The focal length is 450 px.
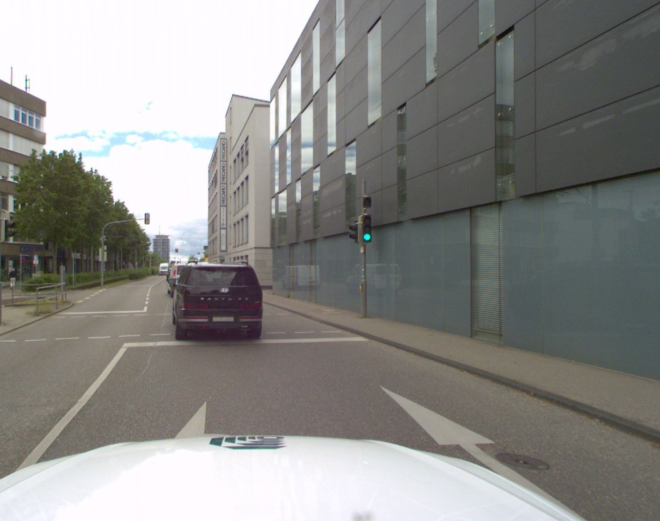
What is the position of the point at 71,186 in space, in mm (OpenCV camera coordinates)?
(-23588, -6747, 37578)

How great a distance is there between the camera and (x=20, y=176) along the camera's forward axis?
117 feet

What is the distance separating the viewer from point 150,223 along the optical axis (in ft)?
126

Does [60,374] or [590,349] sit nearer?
[60,374]

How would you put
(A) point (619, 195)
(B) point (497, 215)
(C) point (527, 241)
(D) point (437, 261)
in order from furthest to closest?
(D) point (437, 261)
(B) point (497, 215)
(C) point (527, 241)
(A) point (619, 195)

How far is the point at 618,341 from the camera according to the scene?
7568mm

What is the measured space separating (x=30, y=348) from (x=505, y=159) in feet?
33.4

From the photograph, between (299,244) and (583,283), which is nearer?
(583,283)

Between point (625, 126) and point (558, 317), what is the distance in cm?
308

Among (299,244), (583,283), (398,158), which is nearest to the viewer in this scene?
(583,283)

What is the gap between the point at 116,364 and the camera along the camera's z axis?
6.97 meters

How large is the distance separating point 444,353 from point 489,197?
3.33 m

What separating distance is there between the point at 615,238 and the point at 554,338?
1947mm

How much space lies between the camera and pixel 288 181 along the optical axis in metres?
25.6

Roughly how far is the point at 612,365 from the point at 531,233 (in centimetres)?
254

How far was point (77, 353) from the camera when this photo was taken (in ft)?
26.1

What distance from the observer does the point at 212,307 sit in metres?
8.46

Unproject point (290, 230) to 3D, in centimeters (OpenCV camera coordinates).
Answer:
(-242, -164, 2506)

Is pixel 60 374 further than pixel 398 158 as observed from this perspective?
No

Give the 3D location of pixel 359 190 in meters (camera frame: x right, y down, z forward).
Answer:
(0.84, -2.35, 16.08)

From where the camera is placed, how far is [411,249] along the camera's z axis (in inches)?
515

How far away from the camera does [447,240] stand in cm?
1150

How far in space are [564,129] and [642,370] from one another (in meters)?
3.78
